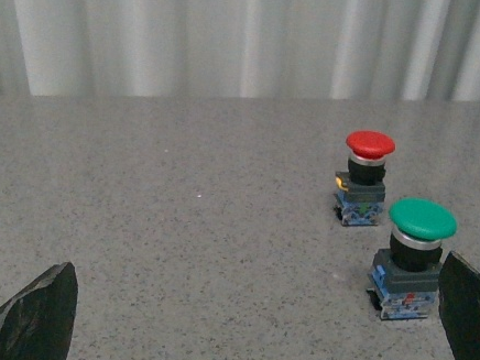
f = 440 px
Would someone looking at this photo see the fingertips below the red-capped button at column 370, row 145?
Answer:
Yes.
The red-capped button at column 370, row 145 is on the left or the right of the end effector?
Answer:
Right, judging by the image.
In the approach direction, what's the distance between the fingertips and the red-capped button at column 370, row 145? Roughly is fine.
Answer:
24 cm forward.
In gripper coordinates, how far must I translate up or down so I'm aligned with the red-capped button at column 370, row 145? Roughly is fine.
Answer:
The gripper should go 8 cm down.
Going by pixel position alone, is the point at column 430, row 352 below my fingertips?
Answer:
Yes.
